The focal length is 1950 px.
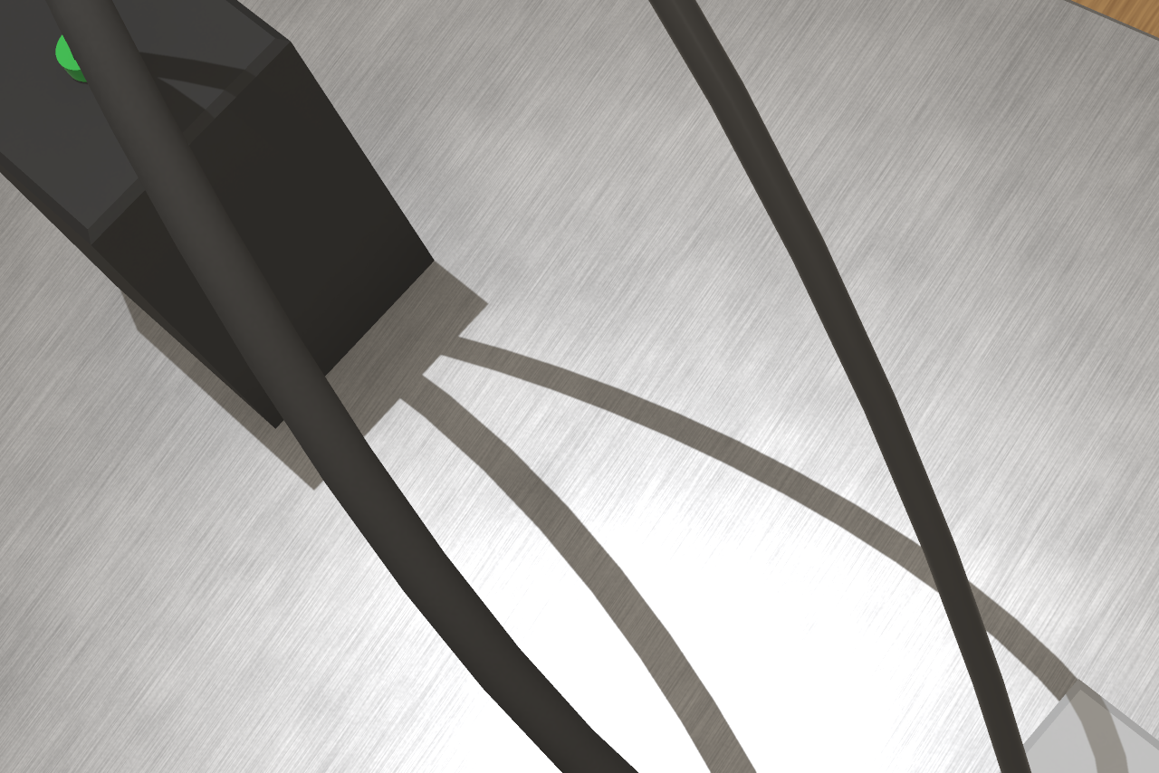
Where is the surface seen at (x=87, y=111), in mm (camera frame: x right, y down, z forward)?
(-109, -61, 432)

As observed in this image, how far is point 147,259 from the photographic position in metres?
0.438

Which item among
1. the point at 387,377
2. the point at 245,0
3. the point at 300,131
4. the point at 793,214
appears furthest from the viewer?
the point at 245,0

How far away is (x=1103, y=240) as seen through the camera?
0.491 m

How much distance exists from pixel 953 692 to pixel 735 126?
23.2 centimetres

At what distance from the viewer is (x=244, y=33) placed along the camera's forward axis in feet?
1.413

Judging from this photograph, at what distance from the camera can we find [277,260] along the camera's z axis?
18.70 inches

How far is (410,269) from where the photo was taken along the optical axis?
0.523m

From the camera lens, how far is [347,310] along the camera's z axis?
1.679ft

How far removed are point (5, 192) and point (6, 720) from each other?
6.25 inches

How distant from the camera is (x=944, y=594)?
0.320 metres

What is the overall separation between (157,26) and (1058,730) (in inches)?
9.81

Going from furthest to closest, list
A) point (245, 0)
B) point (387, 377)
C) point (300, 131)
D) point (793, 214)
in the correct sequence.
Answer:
point (245, 0) → point (387, 377) → point (300, 131) → point (793, 214)

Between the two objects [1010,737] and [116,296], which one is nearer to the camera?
[1010,737]

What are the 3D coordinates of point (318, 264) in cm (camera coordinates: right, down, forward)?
(-6.5, -3.0, 48.9)

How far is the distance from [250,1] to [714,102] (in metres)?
0.348

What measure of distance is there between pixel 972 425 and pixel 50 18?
0.239 meters

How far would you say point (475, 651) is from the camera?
10.54 inches

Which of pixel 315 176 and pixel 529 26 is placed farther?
pixel 529 26

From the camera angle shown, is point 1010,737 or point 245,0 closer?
point 1010,737

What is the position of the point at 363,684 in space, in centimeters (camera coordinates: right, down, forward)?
(-5.4, 7.5, 48.9)

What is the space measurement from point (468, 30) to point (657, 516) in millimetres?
159

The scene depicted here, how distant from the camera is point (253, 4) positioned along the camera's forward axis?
1.898ft
